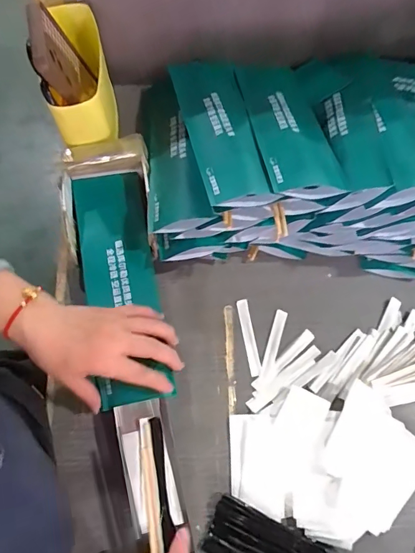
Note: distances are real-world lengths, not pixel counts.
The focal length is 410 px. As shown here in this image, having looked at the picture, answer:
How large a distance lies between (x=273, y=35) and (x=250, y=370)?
41.3 centimetres

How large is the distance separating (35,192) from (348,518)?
135.1 centimetres

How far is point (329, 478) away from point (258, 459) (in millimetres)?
72

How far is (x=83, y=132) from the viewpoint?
48.3cm

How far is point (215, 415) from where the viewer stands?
0.443 metres

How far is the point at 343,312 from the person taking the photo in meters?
0.489

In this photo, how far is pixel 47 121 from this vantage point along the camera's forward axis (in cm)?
145.9

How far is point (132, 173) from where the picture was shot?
0.524 meters

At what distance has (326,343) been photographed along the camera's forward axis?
0.477 meters

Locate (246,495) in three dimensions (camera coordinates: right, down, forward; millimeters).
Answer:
(40, 228, 417)

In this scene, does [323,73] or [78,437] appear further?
[323,73]

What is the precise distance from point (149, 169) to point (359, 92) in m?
0.270

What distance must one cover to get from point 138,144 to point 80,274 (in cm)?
17.0

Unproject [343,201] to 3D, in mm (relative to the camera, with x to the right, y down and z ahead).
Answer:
(133, -72, 412)

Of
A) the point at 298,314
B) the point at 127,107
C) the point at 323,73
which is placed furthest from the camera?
the point at 127,107

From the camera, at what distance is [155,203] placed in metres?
0.466

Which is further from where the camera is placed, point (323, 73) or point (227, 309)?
point (323, 73)

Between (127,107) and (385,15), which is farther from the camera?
(127,107)

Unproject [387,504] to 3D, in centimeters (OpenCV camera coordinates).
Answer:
(18.4, 23.5, 41.5)

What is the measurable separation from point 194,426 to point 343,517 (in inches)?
6.70

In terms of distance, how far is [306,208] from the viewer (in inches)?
16.52

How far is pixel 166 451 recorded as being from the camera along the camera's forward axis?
0.423 m

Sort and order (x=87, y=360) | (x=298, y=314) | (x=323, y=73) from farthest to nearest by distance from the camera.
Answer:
(x=323, y=73) > (x=298, y=314) > (x=87, y=360)
